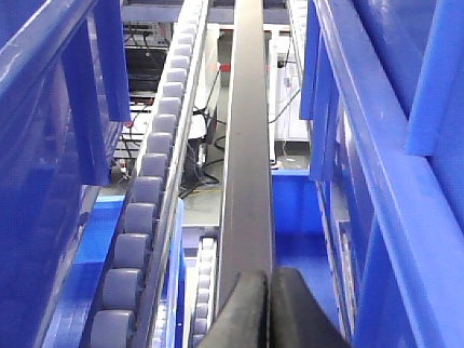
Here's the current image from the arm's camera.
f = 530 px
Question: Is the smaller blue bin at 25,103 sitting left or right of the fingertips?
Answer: Left, I think.

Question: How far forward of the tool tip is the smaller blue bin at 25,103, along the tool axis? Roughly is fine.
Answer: Roughly 14 centimetres ahead of the tips.

